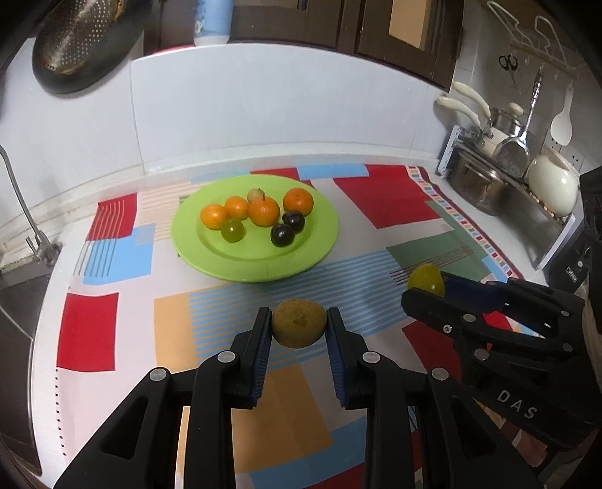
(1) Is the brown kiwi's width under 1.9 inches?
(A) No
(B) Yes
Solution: B
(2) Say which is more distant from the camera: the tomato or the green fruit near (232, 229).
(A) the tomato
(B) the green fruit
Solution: B
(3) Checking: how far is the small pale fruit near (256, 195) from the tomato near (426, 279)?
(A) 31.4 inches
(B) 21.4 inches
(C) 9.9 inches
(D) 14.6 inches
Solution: C
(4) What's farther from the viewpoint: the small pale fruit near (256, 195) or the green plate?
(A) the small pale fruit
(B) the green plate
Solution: A
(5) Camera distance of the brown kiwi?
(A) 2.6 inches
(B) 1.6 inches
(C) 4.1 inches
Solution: C
